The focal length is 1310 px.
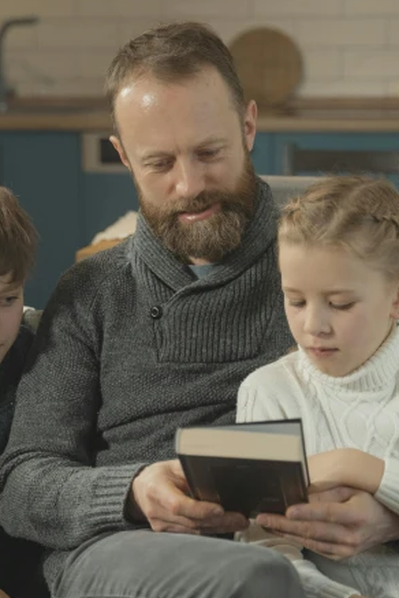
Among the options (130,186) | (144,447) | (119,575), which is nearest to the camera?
(119,575)

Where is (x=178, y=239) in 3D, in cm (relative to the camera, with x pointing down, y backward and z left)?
(-9, -191, 3)

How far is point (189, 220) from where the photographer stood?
1908mm

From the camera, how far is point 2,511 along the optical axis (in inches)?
70.3

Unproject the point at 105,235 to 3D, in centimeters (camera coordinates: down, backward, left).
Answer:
(-16, -329, 24)

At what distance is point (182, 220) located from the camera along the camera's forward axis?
191cm

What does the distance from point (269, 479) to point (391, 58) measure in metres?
4.19

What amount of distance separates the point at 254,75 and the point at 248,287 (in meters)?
3.65

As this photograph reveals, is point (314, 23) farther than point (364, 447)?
Yes

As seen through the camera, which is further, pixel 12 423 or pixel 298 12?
pixel 298 12

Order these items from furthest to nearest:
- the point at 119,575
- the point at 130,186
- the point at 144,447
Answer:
the point at 130,186, the point at 144,447, the point at 119,575

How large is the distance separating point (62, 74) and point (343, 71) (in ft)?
3.92

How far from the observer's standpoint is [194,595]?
1.47 m

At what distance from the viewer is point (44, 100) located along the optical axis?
18.3 feet

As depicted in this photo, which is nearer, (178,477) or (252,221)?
(178,477)

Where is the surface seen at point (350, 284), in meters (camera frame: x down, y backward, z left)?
(-0.02, -1.65, -0.19)

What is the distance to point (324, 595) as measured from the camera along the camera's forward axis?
1.58 meters

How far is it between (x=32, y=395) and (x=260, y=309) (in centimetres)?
35

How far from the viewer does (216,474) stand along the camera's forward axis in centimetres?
146

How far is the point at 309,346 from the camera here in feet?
5.53

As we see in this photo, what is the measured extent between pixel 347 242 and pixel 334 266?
0.04 meters

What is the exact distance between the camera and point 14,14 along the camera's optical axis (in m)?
5.59

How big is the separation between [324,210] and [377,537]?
41 cm
